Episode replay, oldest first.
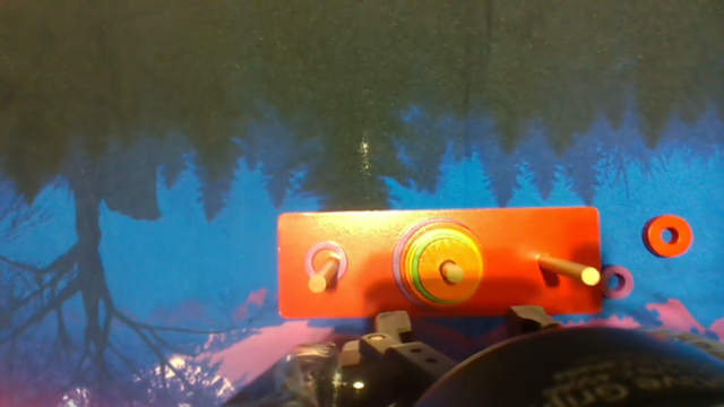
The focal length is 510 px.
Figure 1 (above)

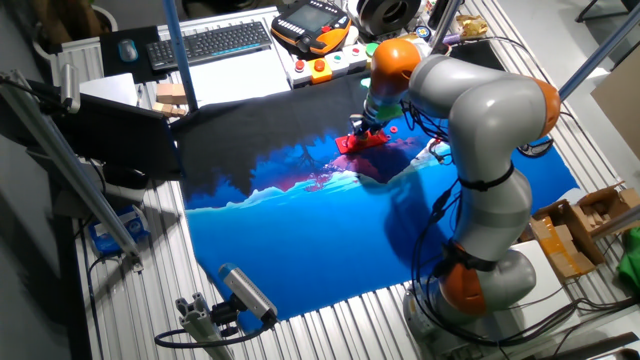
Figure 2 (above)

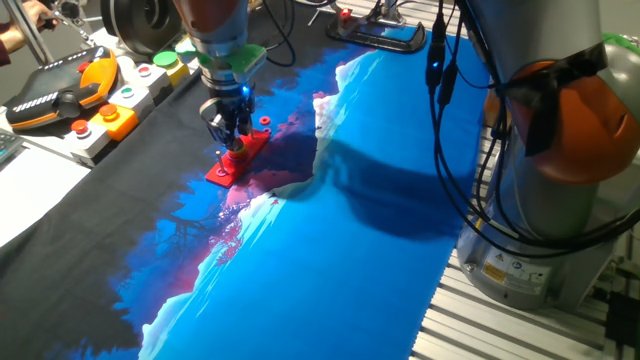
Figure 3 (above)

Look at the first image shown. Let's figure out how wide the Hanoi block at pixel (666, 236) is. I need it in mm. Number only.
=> 28
